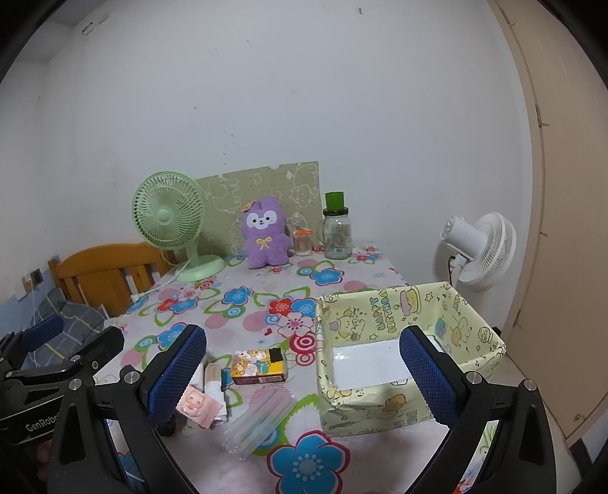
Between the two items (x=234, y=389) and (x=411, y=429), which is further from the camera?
(x=234, y=389)

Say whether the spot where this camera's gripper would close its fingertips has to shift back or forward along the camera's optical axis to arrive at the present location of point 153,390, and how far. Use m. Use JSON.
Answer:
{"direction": "back", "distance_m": 0.070}

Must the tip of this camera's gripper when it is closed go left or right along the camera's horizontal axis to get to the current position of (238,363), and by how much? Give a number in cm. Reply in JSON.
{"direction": "left", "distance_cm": 9.2}

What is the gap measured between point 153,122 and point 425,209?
1043 millimetres

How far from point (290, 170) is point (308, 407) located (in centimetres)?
66.1

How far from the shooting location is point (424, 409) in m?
0.175

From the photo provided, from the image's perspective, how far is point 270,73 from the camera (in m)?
0.580

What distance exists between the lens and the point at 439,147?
2.205ft

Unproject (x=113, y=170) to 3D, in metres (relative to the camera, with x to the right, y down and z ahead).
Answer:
(-0.752, -0.361, 0.653)

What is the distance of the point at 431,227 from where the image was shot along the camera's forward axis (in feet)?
2.568

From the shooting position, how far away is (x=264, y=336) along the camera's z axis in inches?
15.37

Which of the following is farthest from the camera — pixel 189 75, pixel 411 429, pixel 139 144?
pixel 139 144

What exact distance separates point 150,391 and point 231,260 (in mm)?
731

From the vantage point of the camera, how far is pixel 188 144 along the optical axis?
657 millimetres

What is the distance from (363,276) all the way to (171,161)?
726 mm

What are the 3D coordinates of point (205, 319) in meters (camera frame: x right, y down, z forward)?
(-0.203, 0.124, 0.450)

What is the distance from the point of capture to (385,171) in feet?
2.336

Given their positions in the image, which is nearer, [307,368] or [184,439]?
[184,439]

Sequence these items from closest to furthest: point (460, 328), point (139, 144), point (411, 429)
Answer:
1. point (411, 429)
2. point (460, 328)
3. point (139, 144)

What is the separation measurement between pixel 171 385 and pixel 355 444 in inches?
8.72

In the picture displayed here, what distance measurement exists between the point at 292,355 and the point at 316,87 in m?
0.755

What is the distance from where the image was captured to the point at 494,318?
97.2 cm

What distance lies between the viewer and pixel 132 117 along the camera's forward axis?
58.6cm

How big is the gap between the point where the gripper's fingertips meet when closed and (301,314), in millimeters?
320

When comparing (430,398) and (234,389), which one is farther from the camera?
(234,389)

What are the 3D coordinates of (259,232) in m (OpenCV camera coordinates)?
(-0.123, -0.081, 0.661)

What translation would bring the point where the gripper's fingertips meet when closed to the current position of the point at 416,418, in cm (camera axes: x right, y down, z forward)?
(12.0, 13.1, 5.5)
